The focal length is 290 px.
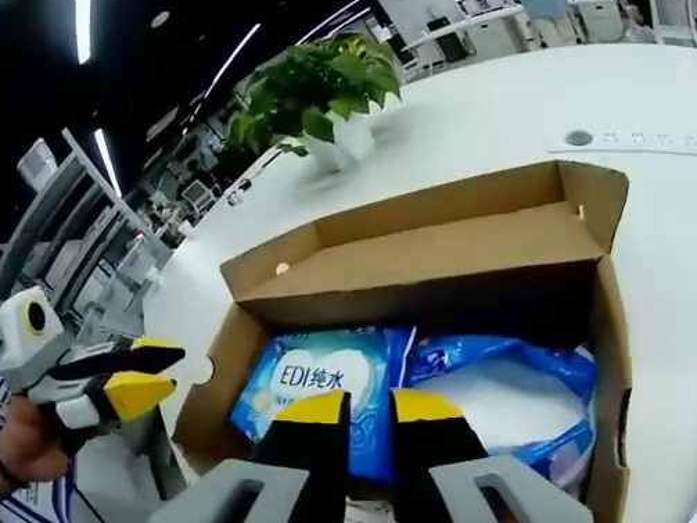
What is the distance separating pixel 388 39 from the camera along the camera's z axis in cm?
418.4

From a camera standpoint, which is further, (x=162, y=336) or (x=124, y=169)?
(x=124, y=169)

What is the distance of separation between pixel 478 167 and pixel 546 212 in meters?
0.175

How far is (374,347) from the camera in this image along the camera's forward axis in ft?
0.623

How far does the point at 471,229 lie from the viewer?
21.8 cm

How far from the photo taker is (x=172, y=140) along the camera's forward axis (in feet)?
15.963

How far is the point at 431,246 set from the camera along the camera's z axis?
21.3 cm

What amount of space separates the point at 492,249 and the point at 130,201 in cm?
653.3

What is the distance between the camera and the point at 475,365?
131 millimetres

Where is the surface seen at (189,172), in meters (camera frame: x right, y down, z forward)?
(-3.173, -1.741, 4.985)

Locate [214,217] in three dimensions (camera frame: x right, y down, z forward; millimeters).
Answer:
(-619, -202, 1233)

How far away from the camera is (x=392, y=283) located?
16.4 cm

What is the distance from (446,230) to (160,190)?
20.576ft

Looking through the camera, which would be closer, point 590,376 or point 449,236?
point 590,376

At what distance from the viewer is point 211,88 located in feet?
15.362

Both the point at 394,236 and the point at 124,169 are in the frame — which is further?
the point at 124,169

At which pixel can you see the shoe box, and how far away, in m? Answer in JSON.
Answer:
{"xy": [477, 296], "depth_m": 0.141}

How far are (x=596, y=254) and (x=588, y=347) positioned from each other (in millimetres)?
51
